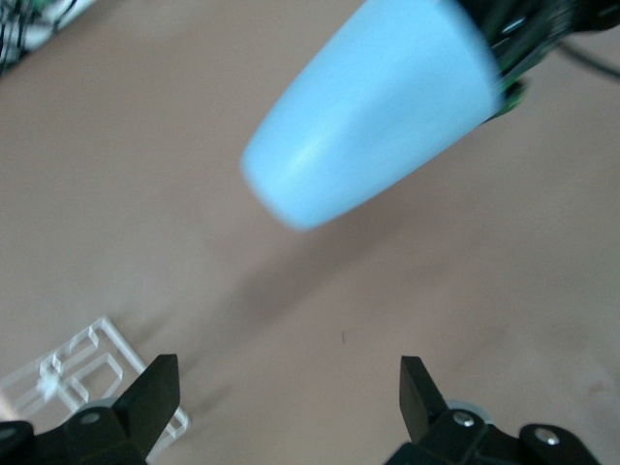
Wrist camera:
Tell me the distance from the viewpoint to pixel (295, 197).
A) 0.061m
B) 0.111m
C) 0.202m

C

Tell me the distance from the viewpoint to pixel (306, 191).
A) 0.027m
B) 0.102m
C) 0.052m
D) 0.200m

D

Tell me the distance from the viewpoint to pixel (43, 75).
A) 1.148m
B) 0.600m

B

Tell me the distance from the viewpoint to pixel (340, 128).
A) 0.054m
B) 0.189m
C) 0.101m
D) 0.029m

B

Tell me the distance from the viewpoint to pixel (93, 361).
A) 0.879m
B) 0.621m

B

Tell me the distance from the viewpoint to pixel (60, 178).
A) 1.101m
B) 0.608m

B

